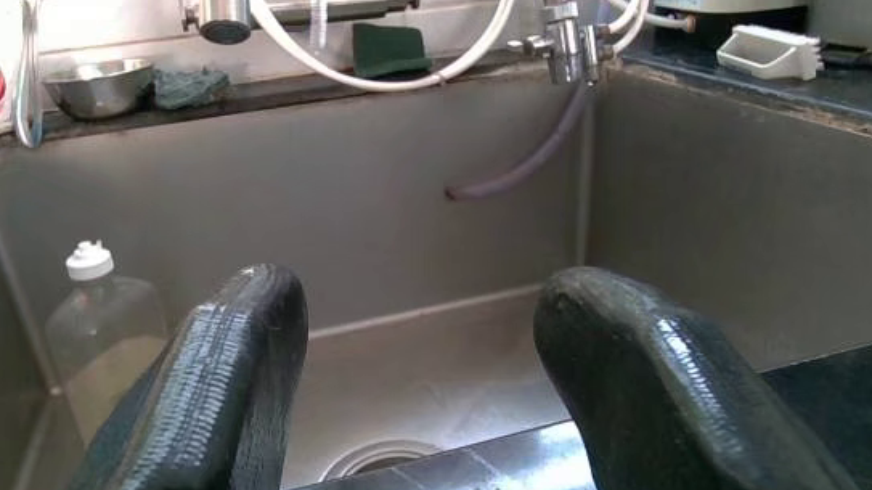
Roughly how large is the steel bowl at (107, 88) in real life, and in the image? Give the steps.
Physical size ≈ 7.2 cm
Edge pixels: (52, 97), (154, 82)
Size in pixels = sqrt((154 - 52)^2 + (97 - 82)^2) = 103 px
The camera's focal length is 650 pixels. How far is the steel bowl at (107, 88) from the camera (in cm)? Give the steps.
Depth = focal length * physical size / size in pixels = 650 * 7.2 / 103 = 45.4 cm
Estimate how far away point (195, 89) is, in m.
0.49
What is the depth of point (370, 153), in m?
0.54
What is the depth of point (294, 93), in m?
0.52
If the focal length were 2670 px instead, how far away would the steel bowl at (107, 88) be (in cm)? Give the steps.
Depth = focal length * physical size / size in pixels = 2670 * 7.2 / 103 = 186.6 cm
